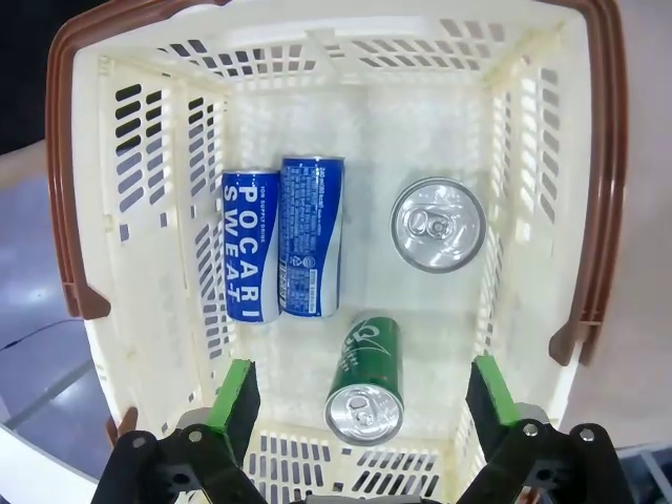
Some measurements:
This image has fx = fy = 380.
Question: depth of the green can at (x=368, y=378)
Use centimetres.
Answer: 24.2 cm

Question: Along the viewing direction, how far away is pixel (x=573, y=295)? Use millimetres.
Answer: 128 mm

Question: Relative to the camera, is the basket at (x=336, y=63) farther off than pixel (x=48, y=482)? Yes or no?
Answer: no

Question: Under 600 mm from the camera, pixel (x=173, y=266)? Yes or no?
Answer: yes

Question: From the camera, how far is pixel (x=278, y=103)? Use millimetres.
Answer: 317 mm

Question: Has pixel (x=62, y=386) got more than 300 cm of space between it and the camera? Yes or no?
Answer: no

